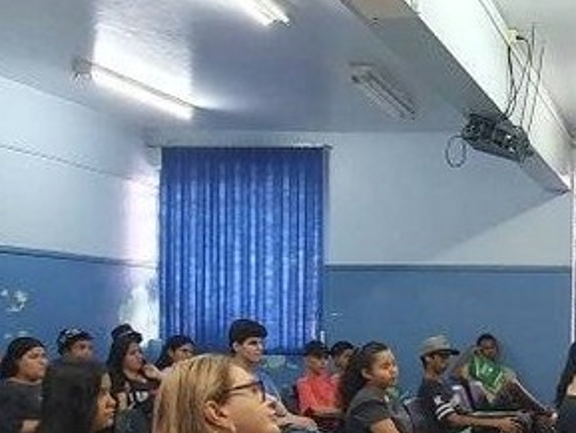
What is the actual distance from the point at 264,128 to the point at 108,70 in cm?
208

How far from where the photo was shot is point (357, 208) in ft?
27.9

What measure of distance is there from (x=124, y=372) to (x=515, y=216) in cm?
348

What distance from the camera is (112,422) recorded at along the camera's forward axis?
3.18m

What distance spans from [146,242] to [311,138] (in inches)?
71.1

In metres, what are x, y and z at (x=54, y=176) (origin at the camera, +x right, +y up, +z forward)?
(-1.69, 0.27, 8.01)

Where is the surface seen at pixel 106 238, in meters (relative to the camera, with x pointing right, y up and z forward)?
(-1.43, -0.23, 8.53)

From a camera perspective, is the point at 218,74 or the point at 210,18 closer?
the point at 210,18

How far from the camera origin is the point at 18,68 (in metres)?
7.25

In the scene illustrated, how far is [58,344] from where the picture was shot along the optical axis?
25.3ft

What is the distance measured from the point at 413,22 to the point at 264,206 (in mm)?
5263

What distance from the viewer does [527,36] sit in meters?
5.21

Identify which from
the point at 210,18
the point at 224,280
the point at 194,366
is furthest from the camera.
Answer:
the point at 224,280

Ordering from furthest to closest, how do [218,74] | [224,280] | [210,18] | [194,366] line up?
1. [224,280]
2. [218,74]
3. [210,18]
4. [194,366]

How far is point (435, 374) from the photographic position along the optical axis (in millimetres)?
6506

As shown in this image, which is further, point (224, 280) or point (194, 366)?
point (224, 280)

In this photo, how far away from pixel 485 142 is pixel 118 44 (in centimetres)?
244

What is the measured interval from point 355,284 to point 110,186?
2210 millimetres

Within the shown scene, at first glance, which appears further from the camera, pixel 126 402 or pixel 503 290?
pixel 503 290

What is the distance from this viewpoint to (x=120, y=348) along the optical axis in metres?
7.25

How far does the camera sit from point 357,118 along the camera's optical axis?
7.96m

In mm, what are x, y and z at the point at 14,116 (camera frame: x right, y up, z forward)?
(-1862, 682, 7666)

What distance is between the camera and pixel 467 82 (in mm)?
4421
